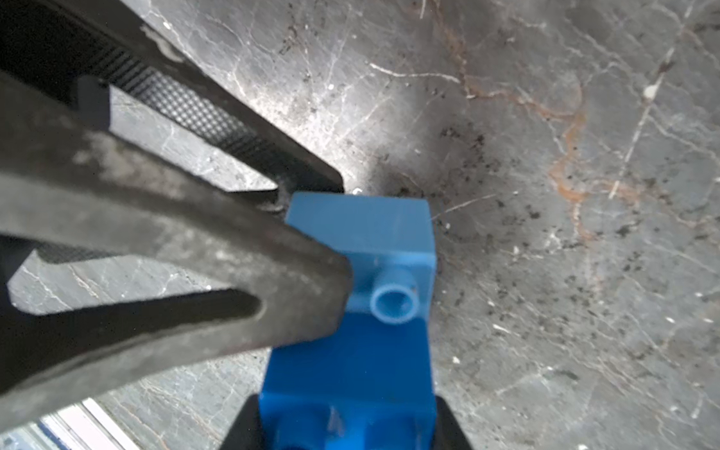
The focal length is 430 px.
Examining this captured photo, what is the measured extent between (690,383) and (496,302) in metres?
0.08

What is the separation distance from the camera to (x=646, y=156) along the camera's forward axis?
0.473 feet

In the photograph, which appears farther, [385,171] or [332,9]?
[385,171]

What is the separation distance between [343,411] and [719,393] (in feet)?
0.57

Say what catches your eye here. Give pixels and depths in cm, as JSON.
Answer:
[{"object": "dark blue studded brick", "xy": [344, 382], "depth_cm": 8.3}]

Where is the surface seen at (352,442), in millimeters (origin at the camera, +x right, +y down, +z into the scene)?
(-2, 37, 86)

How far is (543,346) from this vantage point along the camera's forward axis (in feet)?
0.61

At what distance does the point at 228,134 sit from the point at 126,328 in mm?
40

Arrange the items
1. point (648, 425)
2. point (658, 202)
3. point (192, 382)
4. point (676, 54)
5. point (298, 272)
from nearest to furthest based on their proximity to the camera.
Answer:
point (298, 272) < point (676, 54) < point (658, 202) < point (648, 425) < point (192, 382)

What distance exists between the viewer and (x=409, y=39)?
145mm

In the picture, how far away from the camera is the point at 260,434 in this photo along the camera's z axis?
3.38 inches

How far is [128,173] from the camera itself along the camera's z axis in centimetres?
6.0

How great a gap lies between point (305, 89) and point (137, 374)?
112mm

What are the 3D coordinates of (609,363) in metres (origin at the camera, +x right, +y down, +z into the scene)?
(0.100, 0.051, 0.183)

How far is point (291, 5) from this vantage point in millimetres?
150

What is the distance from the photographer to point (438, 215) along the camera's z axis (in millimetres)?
173

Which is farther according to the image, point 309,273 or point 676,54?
point 676,54

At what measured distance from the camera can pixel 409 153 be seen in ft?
0.54
